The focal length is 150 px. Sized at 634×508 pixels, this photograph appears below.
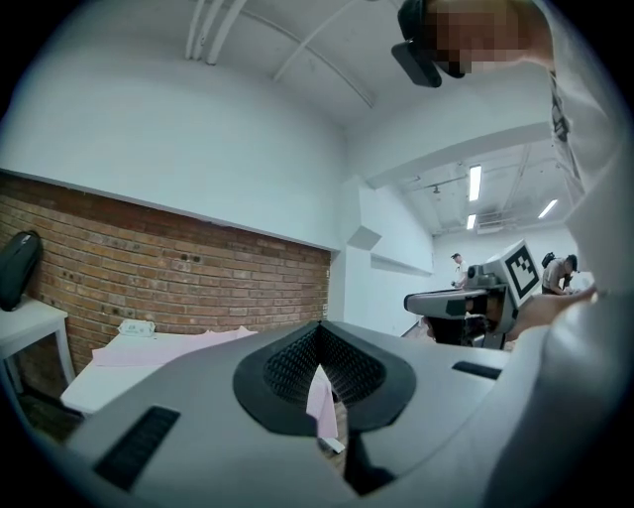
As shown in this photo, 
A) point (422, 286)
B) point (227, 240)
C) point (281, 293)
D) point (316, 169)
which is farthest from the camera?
point (422, 286)

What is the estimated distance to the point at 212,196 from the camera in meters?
0.681

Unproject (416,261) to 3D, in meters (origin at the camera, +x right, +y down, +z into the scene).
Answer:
(2.092, 0.216, 2.766)

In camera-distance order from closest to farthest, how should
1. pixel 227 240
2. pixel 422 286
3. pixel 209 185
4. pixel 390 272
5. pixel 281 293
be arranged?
pixel 209 185 → pixel 227 240 → pixel 281 293 → pixel 390 272 → pixel 422 286

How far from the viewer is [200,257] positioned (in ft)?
2.379

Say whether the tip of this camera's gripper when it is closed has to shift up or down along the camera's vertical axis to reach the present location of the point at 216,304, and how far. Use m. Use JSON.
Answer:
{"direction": "down", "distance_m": 0.258}

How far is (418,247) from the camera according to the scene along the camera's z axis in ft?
9.795

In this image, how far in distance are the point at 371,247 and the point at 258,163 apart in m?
1.254

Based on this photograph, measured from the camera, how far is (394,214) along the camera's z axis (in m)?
2.212

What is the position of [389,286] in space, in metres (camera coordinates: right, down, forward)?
(1.146, 0.550, 2.155)

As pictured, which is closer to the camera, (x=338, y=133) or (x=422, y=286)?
(x=338, y=133)

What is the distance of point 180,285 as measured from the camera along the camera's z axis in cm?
63.6

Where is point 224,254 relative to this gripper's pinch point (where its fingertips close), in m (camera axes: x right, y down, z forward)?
(-0.568, -0.033, 0.709)

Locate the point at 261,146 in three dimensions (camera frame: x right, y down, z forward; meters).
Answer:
(-0.394, -0.744, 0.891)

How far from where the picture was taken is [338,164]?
4.750ft

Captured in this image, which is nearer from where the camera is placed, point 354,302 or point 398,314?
point 354,302

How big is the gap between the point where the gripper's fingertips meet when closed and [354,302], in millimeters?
1257

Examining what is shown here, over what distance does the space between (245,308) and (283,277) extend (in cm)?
34.2

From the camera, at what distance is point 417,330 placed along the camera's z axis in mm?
2805

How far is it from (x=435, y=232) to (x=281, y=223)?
552.9cm

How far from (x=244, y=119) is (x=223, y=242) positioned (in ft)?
2.984

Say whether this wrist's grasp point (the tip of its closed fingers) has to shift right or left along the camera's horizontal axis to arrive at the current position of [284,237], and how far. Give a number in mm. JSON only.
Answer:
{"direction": "left", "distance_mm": 220}

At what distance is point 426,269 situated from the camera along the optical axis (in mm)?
3419

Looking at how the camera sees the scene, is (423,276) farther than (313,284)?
Yes

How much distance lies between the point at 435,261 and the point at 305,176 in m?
5.310

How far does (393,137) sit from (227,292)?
1.866 metres

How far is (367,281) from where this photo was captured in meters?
1.409
